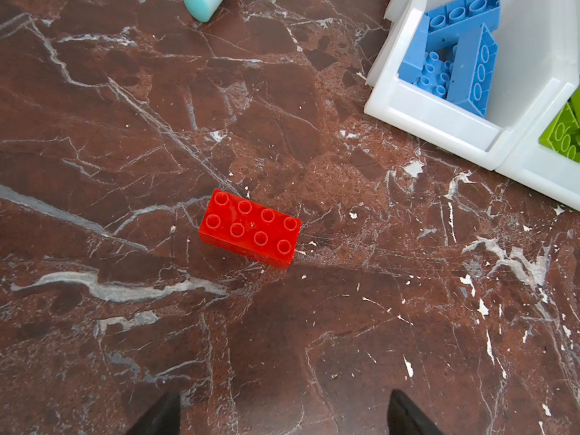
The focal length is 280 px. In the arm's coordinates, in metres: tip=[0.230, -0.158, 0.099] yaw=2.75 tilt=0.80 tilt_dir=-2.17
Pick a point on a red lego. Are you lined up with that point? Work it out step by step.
Red lego: pixel (249, 230)
Going straight down, the gripper lands at: (250, 380)
Error right in the picture ≈ -0.005 m
Error up in the picture ≈ 0.089 m
Picture right, in the arm's axes = (cos(yaw), sin(yaw)) = (cos(2.75), sin(2.75)) = (-0.924, 0.382)
Picture up, in the arm's axes = (-sin(yaw), cos(yaw)) = (-0.382, -0.924)
Move = error right × picture right + error up × picture up = -0.005 × (-0.924, 0.382) + 0.089 × (-0.382, -0.924) = (-0.029, -0.084) m
Target = tip + move = (0.230, -0.158) + (-0.029, -0.084) = (0.201, -0.242) m
Distance to move = √((-0.029)² + (-0.084)²) = 0.089 m
Lined up (within 0.02 m)? 0.089 ≥ 0.02, so no
